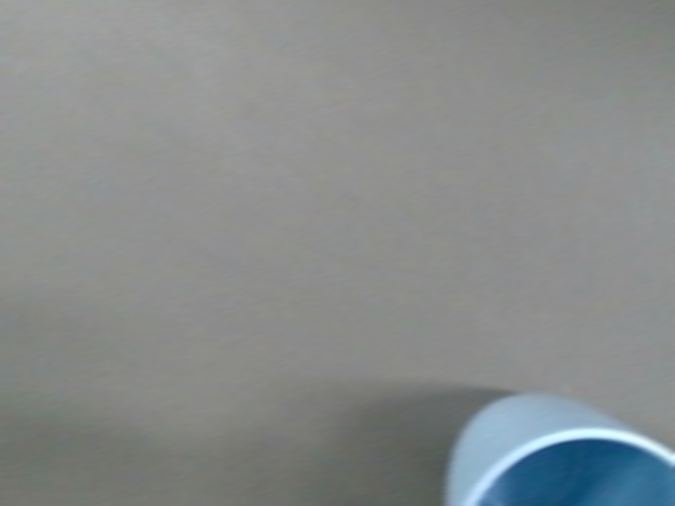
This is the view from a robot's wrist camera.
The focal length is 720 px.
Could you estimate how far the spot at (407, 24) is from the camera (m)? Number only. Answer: 0.293
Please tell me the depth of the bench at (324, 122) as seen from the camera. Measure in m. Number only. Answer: 0.296
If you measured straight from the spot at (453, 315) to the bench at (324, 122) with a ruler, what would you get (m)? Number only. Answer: 0.095
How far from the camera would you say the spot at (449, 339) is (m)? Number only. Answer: 0.293
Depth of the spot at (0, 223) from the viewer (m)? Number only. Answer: 0.307
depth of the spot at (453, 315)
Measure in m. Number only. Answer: 0.292
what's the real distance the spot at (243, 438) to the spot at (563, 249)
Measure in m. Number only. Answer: 0.155
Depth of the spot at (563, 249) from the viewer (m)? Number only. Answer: 0.289
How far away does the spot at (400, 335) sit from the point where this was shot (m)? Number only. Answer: 0.294
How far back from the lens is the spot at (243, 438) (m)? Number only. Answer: 0.299
